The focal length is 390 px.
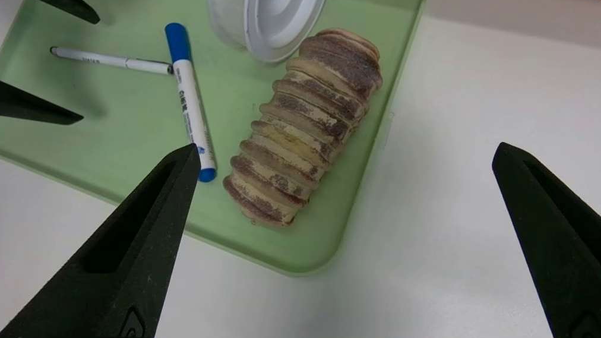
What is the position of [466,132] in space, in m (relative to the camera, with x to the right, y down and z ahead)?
(0.122, -0.027, 0.279)

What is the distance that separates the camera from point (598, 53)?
10.64 inches

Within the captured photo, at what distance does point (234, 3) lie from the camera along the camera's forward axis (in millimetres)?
252

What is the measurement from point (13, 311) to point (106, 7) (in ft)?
0.95

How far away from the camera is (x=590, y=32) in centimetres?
27.5

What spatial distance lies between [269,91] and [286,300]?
16.5cm

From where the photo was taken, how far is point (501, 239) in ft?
0.85

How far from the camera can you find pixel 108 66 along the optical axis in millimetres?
365

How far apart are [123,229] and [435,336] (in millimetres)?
235

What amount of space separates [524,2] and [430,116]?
0.12 metres

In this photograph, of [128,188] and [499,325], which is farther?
[128,188]

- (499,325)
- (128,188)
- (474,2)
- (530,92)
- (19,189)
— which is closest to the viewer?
(499,325)

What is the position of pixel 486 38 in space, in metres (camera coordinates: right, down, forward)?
(0.143, -0.100, 0.291)

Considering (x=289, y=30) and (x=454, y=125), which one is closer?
(x=454, y=125)

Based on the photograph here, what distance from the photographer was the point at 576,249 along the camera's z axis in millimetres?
76

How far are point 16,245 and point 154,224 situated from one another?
347 millimetres

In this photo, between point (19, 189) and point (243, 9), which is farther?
point (19, 189)

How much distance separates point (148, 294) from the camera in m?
0.08

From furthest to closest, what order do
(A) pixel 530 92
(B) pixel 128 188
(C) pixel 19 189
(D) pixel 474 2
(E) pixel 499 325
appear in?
(C) pixel 19 189 → (B) pixel 128 188 → (D) pixel 474 2 → (A) pixel 530 92 → (E) pixel 499 325

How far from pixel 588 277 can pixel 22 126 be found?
1.455 feet

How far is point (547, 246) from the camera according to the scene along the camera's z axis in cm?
8.7

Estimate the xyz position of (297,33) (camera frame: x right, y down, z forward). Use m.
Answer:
(-0.002, -0.109, 0.311)

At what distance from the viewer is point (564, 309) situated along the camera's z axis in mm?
80
